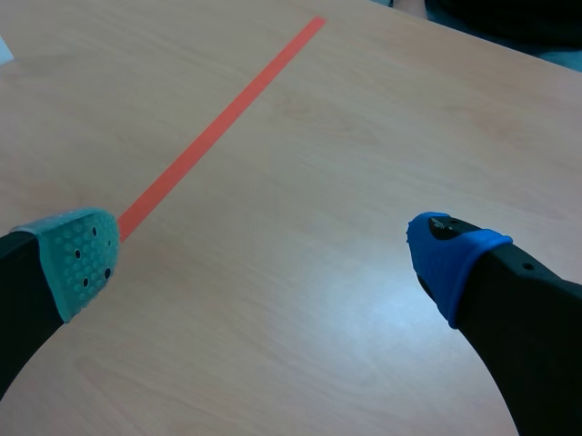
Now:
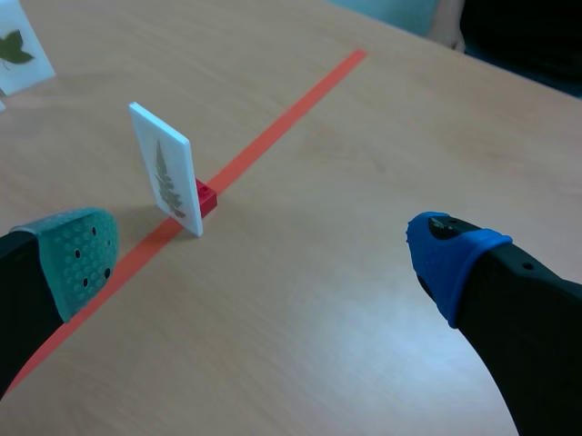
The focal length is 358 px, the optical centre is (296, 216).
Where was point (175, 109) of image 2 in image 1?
[143, 85]
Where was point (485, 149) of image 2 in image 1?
[440, 102]
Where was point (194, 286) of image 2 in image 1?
[182, 247]
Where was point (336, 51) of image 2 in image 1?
[296, 19]
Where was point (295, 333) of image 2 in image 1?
[281, 279]
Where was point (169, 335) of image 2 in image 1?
[165, 292]
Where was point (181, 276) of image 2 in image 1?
[169, 239]
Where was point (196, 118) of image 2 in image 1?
[166, 93]
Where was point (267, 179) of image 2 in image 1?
[241, 144]
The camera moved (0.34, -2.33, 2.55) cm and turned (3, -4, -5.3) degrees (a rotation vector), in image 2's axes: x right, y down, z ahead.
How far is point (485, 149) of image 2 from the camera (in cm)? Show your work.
Match in image 1: (440, 102)
Lens distortion: small
Without the rotation = (440, 102) rotated by (-3, 4, 5.3) degrees = (477, 134)
Disparity in y = 134 - 149 = -15 px
Pixels from centre = 134 - 216 = -82 px
Depth = (focal length * move down - pixels from centre * move ahead) / disparity = (358 * (-2.33) - (-82) * 2.55) / (-15) = (-834.14 - (-209.1)) / (-15) = -625.04 / (-15) = 41.7 cm
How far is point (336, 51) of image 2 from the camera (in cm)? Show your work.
Match in image 1: (296, 19)
Lens distortion: small
Without the rotation = (296, 19) rotated by (-3, 4, 5.3) degrees = (338, 44)
Disparity in y = 44 - 51 = -7 px, too small to triangulate
Estimated depth: about 49.5 cm
